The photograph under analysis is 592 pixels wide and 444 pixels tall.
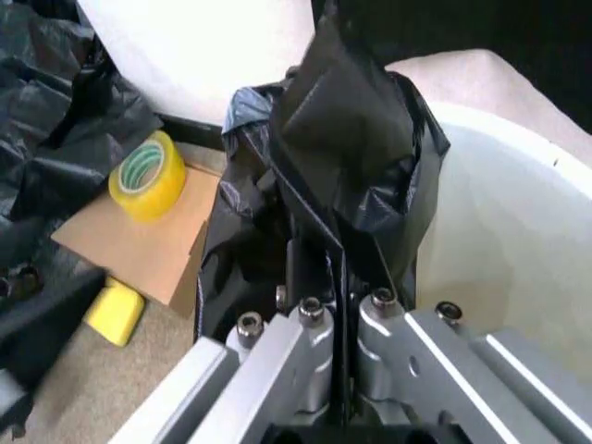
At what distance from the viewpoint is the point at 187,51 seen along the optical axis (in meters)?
0.49

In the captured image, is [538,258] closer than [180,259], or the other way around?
[538,258]

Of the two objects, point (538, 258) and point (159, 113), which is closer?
point (538, 258)

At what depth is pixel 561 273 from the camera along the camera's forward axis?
0.19 meters

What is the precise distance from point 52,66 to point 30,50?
4.5 cm

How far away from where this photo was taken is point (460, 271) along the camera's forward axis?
0.851 feet

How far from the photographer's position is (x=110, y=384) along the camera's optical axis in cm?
46.6

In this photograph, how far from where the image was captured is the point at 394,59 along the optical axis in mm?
318

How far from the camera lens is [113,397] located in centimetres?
45.6

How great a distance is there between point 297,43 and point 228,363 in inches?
14.82

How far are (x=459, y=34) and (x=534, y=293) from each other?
0.625 feet

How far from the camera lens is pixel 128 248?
0.50 metres

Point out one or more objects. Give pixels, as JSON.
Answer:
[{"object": "garbage bag", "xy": [343, 156]}]

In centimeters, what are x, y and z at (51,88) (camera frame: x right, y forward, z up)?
(-46.6, 58.0, 19.6)

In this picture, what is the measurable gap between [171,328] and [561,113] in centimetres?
53.8

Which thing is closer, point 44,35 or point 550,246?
point 550,246

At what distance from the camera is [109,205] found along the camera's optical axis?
1.790 ft

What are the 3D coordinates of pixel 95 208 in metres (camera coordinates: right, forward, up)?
(-0.360, 0.549, 0.020)
